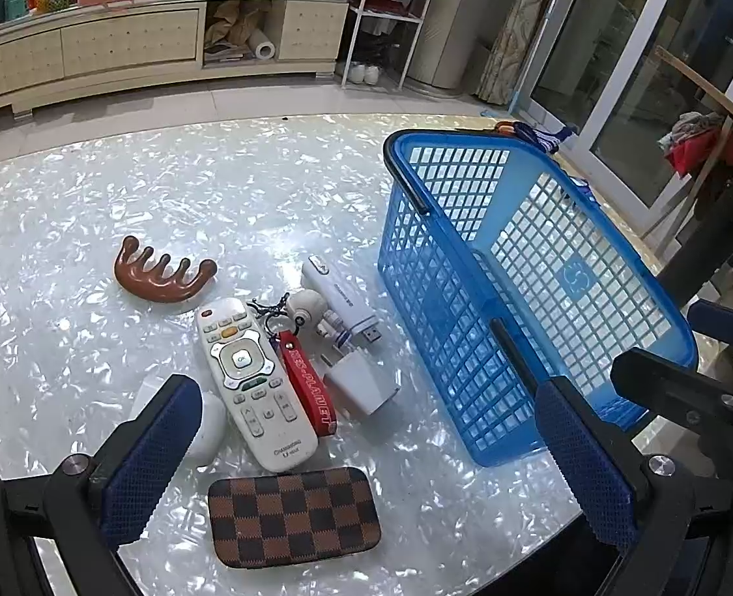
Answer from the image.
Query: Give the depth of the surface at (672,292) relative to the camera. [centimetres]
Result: 46.2 centimetres
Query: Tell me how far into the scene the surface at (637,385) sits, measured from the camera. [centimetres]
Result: 12.0 centimetres
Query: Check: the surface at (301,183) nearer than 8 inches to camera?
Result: no
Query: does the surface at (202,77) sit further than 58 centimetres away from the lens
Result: yes
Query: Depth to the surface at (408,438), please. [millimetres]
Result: 312 millimetres
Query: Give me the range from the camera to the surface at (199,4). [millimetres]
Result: 1150 millimetres
